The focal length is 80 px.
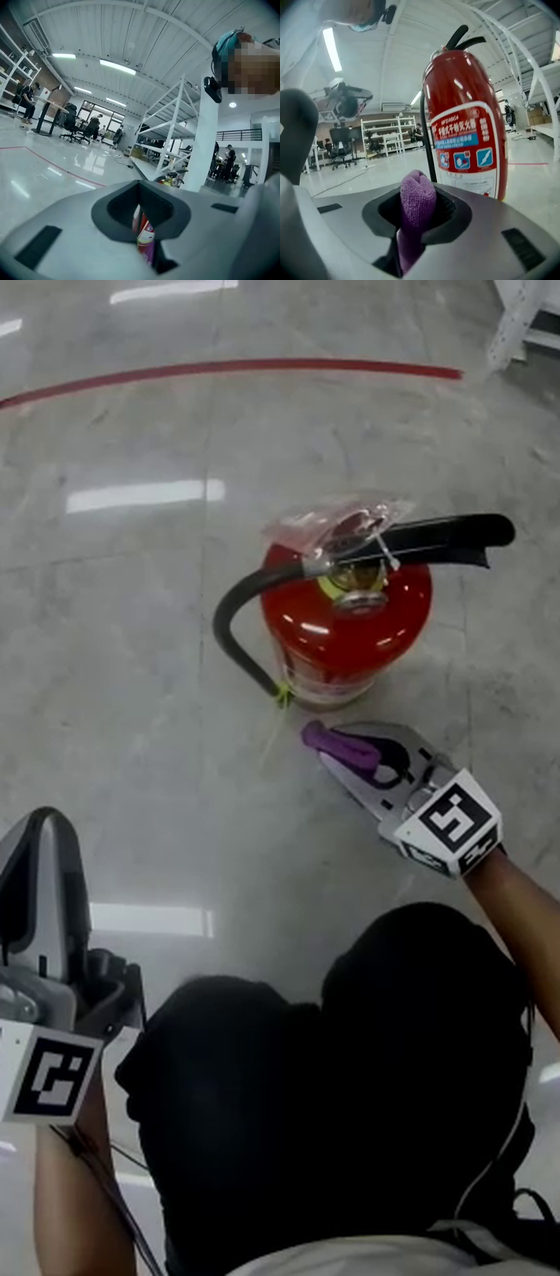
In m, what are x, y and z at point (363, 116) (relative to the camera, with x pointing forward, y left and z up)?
(4.268, 3.316, 1.387)

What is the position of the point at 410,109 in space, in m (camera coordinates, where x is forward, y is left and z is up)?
(5.154, 0.658, 2.007)

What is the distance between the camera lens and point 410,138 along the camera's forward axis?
12.773ft

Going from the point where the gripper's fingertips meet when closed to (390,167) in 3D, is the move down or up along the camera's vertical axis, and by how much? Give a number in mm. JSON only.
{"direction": "down", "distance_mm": 337}

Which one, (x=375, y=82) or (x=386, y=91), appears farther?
(x=386, y=91)

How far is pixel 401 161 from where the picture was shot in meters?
1.395

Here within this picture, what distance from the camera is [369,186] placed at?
0.557 metres

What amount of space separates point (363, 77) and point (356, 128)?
9.541ft

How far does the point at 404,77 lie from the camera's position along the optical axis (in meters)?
2.719

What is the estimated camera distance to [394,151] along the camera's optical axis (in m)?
4.455

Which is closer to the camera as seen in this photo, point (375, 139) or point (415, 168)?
point (415, 168)

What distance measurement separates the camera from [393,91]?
345.2cm

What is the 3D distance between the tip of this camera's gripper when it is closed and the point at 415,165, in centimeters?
97.1

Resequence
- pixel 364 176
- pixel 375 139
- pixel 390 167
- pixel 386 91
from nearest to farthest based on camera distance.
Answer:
pixel 364 176
pixel 390 167
pixel 386 91
pixel 375 139

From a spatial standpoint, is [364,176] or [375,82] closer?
[364,176]

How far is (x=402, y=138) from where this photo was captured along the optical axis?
446.9 cm

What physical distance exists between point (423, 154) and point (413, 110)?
4.307 metres

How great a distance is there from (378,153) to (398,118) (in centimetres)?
220.6

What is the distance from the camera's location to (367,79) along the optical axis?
89.13 inches

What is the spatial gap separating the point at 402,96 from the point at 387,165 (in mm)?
3852

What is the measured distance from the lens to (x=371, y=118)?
4.449 meters

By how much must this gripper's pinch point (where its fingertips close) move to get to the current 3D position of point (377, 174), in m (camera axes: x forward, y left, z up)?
(0.734, 0.485, -0.340)

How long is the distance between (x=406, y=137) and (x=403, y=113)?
1.589m

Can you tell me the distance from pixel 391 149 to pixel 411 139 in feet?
4.377

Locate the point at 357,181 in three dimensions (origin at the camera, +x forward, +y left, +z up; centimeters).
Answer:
(65.3, 61.8, -41.3)

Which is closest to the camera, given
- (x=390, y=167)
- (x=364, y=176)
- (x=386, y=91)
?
(x=364, y=176)
